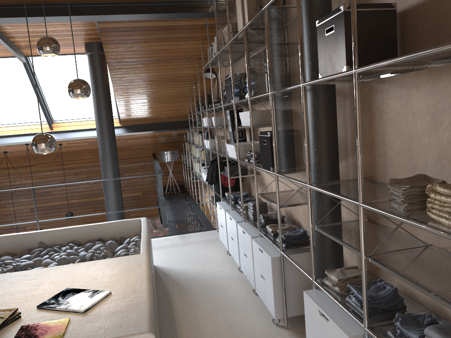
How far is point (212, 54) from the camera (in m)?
5.035
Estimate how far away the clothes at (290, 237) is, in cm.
303.2
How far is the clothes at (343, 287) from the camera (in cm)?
220.4
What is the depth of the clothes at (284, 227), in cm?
328.9
